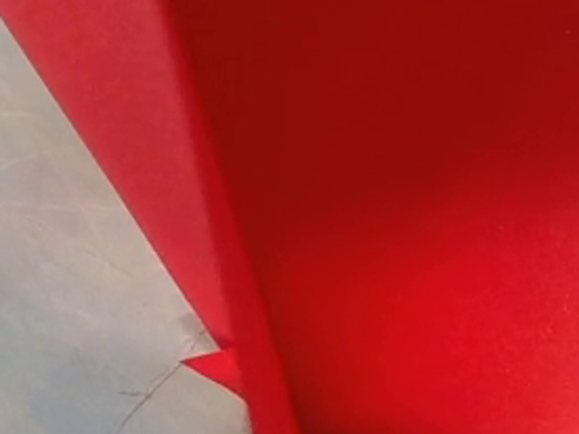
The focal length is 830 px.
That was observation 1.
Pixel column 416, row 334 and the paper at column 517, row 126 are 0.04 metres apart.
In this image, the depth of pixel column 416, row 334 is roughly 0.12 metres.
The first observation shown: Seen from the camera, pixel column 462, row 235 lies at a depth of 0.10 metres.
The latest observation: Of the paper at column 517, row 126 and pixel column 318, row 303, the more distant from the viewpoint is pixel column 318, row 303.
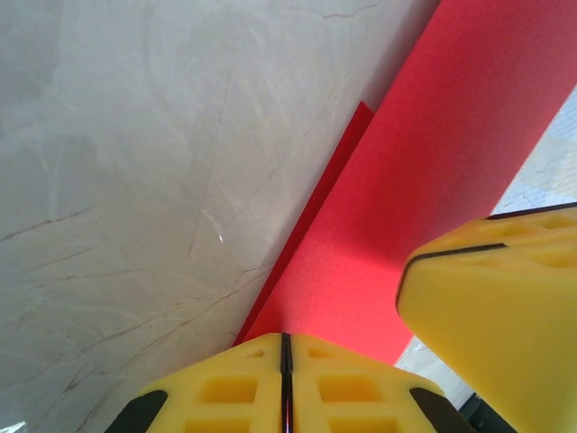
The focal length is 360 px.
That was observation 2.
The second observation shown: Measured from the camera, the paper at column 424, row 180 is 0.11 metres away.
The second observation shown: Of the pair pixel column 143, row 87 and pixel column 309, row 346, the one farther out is pixel column 309, row 346.
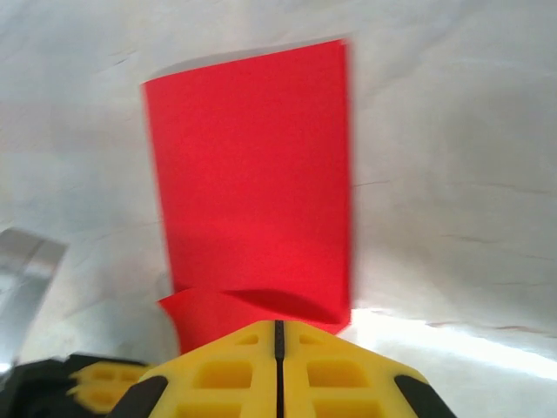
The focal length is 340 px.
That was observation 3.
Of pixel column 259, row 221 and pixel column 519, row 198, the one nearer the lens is pixel column 519, row 198.
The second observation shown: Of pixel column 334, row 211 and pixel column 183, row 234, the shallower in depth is pixel column 183, row 234.
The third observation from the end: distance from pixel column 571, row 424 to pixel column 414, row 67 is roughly 0.06 metres
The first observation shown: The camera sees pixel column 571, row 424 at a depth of 0.12 metres.
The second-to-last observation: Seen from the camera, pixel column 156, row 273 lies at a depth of 0.07 metres.
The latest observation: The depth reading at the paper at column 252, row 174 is 0.14 metres.
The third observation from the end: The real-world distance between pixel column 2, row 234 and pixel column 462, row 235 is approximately 0.09 metres.
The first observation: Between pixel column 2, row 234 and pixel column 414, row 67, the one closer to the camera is pixel column 414, row 67.
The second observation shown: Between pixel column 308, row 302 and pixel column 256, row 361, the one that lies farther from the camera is pixel column 308, row 302.
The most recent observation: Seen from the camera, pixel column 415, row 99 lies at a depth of 0.10 metres.
